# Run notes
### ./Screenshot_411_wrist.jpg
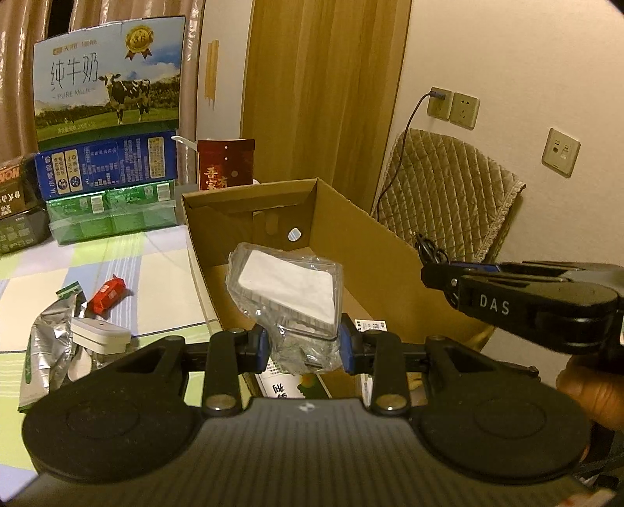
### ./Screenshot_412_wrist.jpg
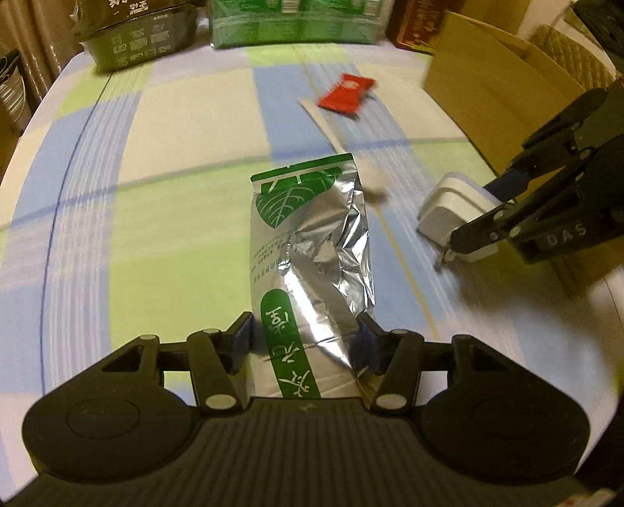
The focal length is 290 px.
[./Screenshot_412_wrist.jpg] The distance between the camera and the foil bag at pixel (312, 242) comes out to 0.131 m.
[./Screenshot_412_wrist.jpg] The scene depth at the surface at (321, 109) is 0.283 m.
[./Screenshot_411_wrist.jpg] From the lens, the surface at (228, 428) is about 0.051 m away.
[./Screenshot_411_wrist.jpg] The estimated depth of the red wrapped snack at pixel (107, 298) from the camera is 0.319 m.
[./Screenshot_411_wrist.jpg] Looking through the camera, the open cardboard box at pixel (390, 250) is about 0.325 m away.
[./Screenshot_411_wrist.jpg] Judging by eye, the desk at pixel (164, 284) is 0.386 m from the camera.
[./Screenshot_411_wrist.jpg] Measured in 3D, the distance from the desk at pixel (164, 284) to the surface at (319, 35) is 0.677 m.
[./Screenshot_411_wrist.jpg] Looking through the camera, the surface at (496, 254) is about 0.627 m away.
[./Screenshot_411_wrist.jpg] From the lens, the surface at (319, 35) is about 0.597 m away.
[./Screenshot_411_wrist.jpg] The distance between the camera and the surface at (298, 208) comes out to 0.446 m.
